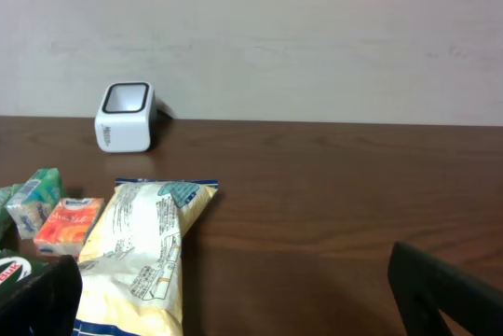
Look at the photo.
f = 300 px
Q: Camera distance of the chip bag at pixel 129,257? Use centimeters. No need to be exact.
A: The camera is 26 centimeters from the chip bag at pixel 129,257.
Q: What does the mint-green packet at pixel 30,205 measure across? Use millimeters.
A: About 42 millimeters, judging by the image.
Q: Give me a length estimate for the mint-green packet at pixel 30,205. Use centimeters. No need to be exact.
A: 7 centimeters.
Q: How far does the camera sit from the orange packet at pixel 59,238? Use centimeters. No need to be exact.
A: Roughly 30 centimeters from the viewpoint.
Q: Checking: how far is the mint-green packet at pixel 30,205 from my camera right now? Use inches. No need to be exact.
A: About 13 inches.
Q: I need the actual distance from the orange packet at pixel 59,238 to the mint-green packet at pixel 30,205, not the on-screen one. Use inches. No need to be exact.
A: Just about 2 inches.
